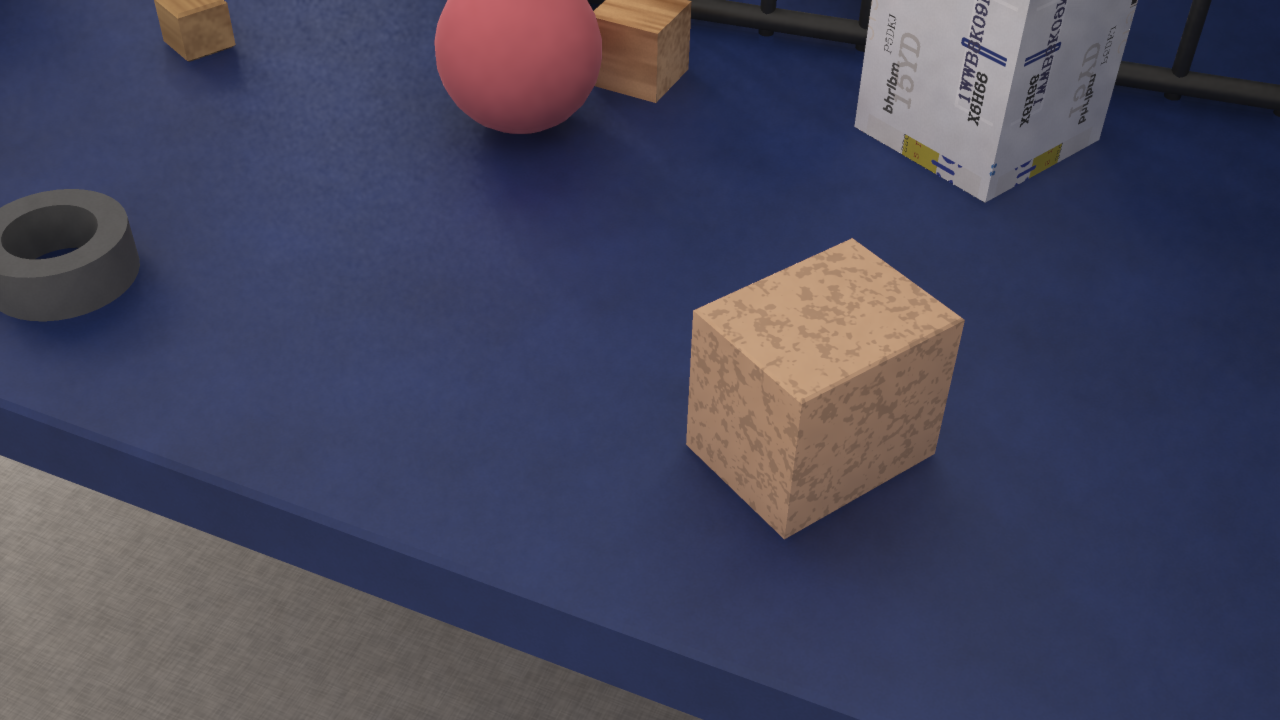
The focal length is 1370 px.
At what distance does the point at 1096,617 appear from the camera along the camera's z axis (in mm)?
381

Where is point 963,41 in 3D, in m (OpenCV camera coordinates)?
(0.119, -0.117, 0.504)

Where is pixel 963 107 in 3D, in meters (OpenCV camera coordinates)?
(0.122, -0.095, 0.517)

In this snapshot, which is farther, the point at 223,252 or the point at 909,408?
the point at 223,252

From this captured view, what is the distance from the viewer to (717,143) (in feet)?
1.83

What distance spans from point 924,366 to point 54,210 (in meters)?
0.31

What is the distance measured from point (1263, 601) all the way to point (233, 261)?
1.170 ft

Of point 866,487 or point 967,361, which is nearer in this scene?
point 866,487

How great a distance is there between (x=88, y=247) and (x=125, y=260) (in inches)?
0.53

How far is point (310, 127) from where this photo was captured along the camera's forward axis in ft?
1.85

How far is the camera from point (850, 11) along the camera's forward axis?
0.65 metres

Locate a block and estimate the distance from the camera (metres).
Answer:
(643, 46), 0.568 metres

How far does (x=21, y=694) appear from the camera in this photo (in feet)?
4.32

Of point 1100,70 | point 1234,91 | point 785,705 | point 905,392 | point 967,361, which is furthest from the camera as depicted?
point 1234,91

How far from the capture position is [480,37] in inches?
20.32

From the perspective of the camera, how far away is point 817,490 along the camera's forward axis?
0.40m

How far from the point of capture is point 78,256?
465 millimetres

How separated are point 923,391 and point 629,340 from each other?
0.11 m
